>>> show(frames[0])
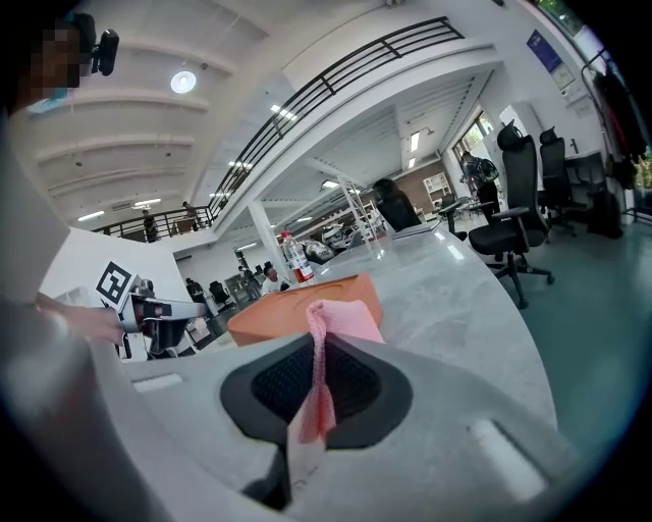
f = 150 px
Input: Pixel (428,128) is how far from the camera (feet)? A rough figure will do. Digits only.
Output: 8
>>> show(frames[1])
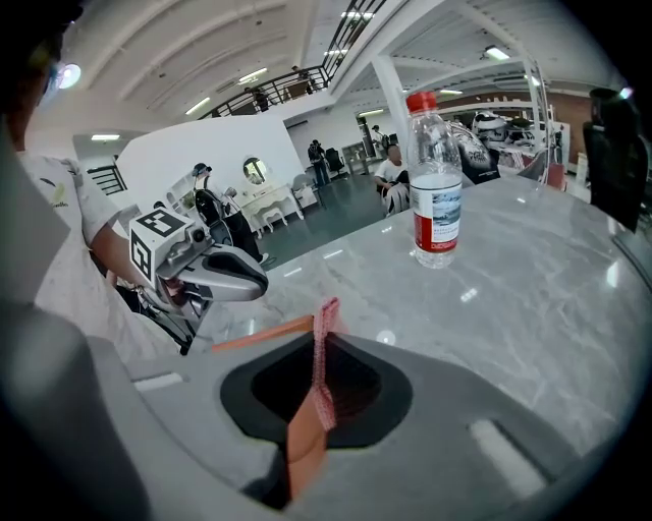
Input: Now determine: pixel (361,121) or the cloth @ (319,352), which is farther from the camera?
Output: pixel (361,121)
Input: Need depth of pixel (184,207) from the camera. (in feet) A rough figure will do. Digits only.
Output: 8
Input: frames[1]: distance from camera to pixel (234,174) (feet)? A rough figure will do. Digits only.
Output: 8
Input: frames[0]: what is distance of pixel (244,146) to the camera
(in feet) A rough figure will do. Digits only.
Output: 10
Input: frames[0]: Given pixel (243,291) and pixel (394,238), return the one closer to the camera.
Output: pixel (394,238)
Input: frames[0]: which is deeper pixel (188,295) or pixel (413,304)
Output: pixel (188,295)
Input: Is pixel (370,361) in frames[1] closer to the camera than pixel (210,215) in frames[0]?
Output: yes
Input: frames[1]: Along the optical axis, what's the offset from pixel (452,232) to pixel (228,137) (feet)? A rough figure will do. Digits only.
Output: 7
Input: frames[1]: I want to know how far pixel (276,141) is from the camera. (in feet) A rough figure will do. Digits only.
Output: 8
